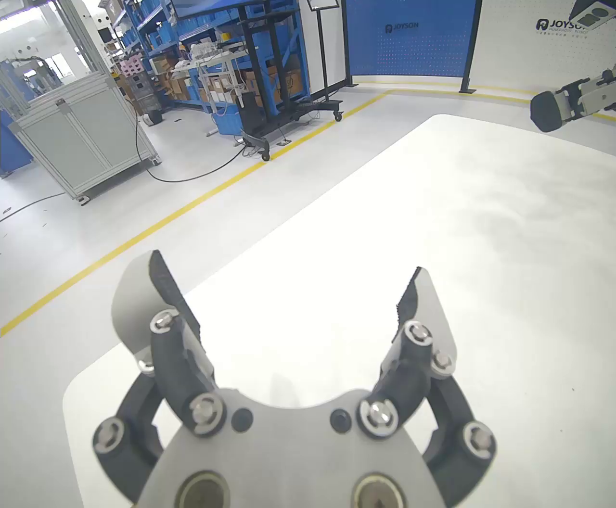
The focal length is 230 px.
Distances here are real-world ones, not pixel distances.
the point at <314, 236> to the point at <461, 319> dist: 23 cm
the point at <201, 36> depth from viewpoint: 282 cm
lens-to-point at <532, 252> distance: 30 cm
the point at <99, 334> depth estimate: 113 cm
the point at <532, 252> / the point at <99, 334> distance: 161 cm
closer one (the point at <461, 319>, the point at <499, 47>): the point at <461, 319>
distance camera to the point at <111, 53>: 443 cm
